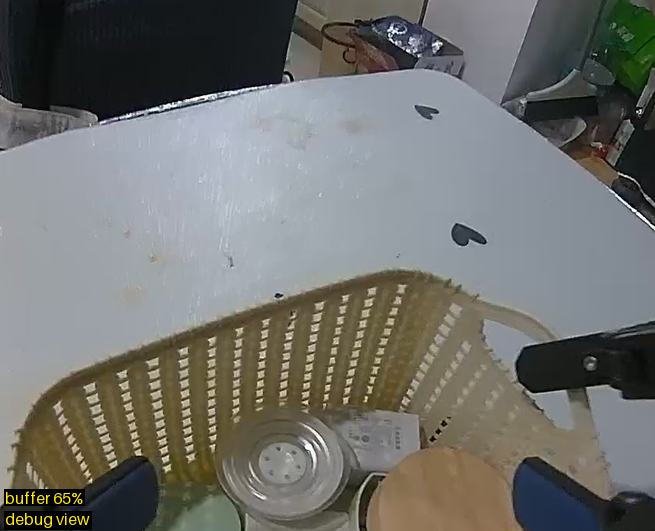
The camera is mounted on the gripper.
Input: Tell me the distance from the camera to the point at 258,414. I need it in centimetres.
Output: 25.5
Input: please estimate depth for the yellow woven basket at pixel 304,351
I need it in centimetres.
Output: 24.8
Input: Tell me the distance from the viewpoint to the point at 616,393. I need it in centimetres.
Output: 34.4
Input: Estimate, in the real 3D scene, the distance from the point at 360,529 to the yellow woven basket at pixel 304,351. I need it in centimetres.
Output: 8.0
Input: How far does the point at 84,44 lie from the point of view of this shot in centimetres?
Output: 55.9
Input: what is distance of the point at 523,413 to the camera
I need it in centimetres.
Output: 22.9
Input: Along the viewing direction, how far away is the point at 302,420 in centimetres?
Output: 25.6
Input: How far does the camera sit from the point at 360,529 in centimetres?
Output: 23.0
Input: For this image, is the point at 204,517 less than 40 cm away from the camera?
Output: Yes.
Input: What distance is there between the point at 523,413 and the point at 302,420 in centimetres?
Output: 9.8
